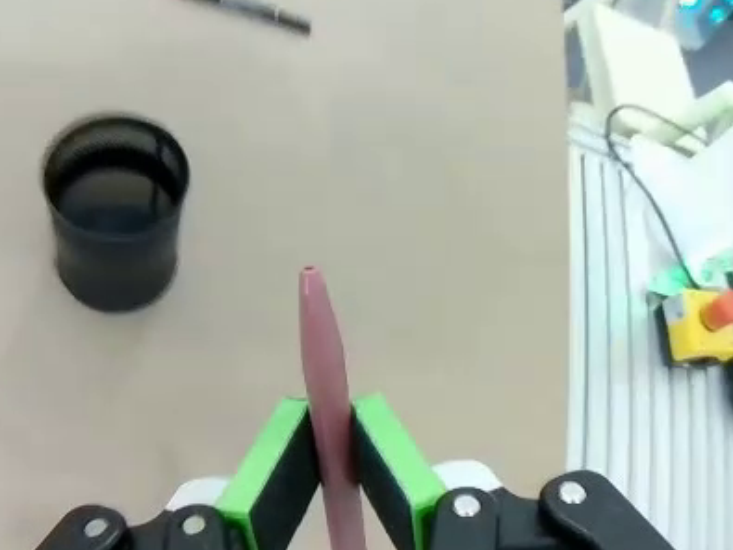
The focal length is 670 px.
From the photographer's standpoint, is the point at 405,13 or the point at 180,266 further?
the point at 405,13

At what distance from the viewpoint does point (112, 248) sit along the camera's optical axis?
1.112 ft

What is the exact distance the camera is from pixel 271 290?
1.505 ft

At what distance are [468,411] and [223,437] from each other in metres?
0.173

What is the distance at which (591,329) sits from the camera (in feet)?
2.321

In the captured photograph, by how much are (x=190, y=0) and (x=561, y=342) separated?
0.429 metres

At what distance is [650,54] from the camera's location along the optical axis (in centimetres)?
111.7

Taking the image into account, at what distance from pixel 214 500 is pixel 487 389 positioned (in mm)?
387

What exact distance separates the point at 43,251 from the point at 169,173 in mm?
114

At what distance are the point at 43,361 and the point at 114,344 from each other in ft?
0.155

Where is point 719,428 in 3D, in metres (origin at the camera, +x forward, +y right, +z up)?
(0.711, 0.418, -0.183)

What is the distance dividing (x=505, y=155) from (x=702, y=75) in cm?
233.8

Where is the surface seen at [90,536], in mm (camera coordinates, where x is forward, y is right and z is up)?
(98, -45, -43)

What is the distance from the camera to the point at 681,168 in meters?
0.784

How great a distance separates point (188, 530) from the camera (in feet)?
0.337

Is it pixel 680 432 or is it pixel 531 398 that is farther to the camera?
pixel 680 432

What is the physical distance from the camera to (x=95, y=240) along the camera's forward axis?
33.2 cm

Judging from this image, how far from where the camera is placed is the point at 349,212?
0.506 metres

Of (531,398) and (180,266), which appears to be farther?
(531,398)

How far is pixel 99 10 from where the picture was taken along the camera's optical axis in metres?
0.512

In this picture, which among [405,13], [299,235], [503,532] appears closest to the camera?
[503,532]

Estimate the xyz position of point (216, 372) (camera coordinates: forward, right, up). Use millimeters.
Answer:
(421, -96, -63)

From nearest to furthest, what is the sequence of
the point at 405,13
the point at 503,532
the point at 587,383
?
the point at 503,532, the point at 405,13, the point at 587,383
